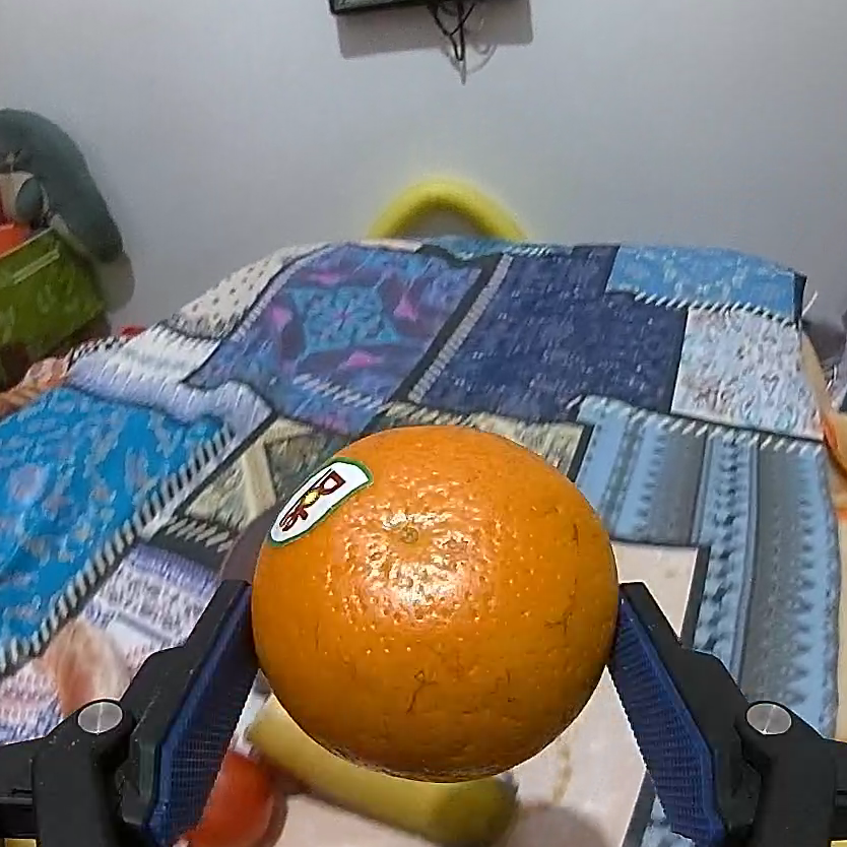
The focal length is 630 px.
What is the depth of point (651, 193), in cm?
123.3
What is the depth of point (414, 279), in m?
0.642
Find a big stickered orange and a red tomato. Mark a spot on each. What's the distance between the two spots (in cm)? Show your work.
Big stickered orange: pixel (438, 575), depth: about 8.9 cm
Red tomato: pixel (241, 808), depth: about 20.8 cm
Offset in the image plane: about 14.5 cm
Depth offset = 20.8 - 8.9 = 11.9 cm
Distance = sqrt(offset in the image plane^2 + depth offset^2) = sqrt(14.5^2 + 11.9^2) = 18.8 cm
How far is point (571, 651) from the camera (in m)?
0.091
